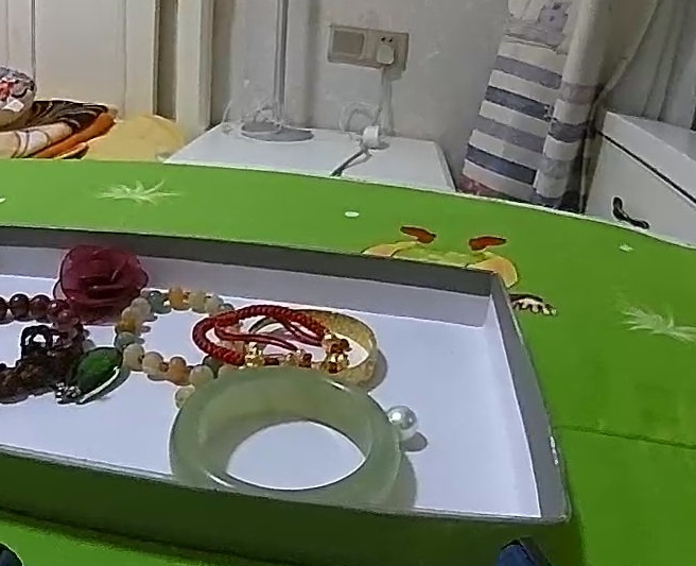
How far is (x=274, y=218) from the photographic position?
0.458 metres

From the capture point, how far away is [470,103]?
4.784 feet

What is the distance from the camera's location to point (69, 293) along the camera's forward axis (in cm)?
29.7

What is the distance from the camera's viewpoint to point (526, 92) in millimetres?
1111

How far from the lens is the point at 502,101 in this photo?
1.153m

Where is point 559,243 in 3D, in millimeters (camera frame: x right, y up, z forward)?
(160, 33, 477)

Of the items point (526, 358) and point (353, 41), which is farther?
point (353, 41)

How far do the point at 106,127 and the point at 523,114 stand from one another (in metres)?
0.852

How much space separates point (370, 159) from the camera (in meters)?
1.258

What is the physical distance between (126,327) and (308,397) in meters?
0.097

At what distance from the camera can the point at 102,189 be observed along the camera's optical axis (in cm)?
49.5

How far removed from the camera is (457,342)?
1.046 feet

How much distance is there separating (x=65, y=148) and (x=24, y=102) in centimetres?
12.7

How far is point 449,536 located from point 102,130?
1324 mm

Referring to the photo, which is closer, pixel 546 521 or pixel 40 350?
pixel 546 521

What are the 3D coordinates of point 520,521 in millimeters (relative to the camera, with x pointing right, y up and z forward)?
(50, -65, 172)

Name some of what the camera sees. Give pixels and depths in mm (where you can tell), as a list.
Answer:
- shallow grey box (152, 507): 177 mm
- pale jade bangle (292, 438)
- red cord bracelet (268, 331)
- green pendant (99, 374): 253 mm
- small pearl (403, 424)
- pale bead strand (168, 337)

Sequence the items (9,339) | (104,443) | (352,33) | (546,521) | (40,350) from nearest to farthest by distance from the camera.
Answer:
(546,521), (104,443), (40,350), (9,339), (352,33)
